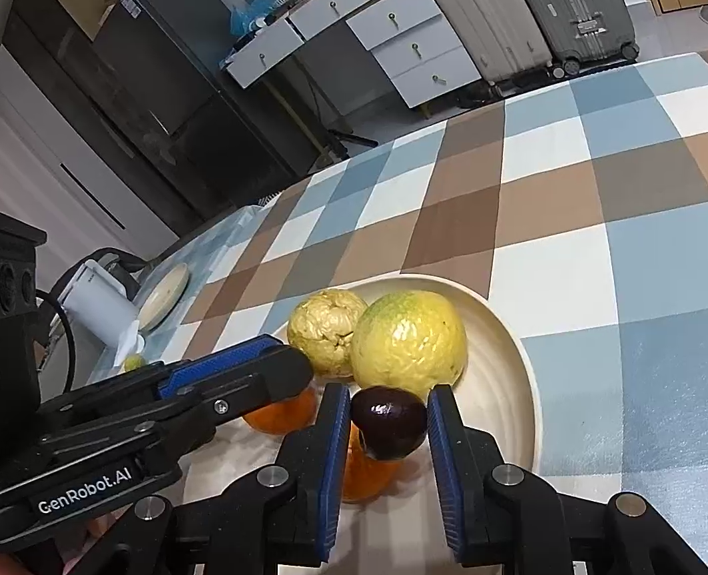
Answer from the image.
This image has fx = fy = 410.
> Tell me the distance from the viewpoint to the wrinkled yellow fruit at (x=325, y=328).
19.7 cm
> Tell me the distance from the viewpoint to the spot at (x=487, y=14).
119.0 cm
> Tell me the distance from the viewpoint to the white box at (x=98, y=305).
96.9 cm
